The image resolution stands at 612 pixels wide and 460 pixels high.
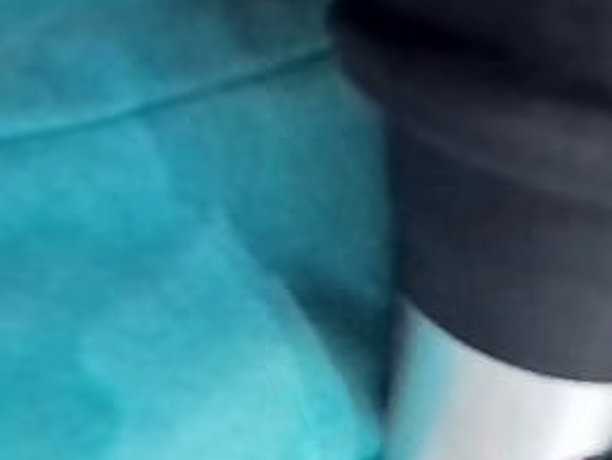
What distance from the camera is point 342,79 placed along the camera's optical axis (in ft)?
0.233

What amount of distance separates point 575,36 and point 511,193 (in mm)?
14

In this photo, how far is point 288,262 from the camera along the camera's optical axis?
2.97 inches

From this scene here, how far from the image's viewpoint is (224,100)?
6.9 centimetres

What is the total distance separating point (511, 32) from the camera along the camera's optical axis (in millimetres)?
54

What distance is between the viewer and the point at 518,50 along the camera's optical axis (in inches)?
2.16

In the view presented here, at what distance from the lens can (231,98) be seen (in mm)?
69

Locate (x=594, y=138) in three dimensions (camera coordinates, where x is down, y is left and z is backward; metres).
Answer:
(-0.007, -0.021, -0.053)

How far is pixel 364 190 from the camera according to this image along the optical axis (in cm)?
7.4

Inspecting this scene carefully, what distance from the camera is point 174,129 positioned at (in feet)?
0.225

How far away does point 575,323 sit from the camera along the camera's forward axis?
0.210 feet

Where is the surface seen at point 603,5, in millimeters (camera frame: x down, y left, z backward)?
(-15, -20, -49)

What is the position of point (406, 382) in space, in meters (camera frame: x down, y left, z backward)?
(0.016, -0.010, -0.075)
